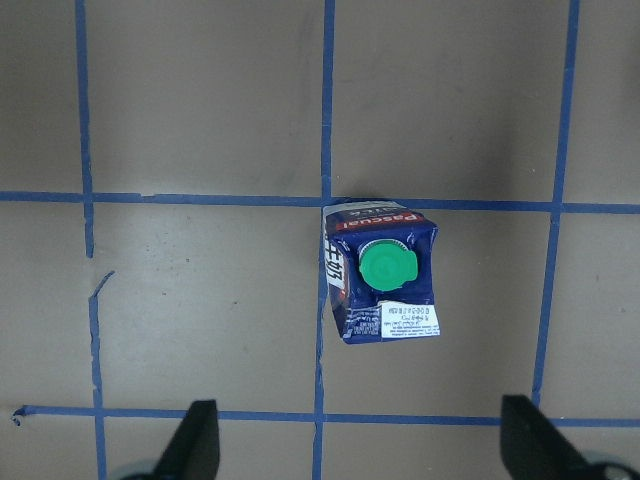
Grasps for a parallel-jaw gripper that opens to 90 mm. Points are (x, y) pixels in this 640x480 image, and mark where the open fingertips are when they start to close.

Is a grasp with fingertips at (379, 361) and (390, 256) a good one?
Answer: No

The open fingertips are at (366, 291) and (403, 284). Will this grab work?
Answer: No

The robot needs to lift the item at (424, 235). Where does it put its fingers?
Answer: [[322, 278], [442, 268]]

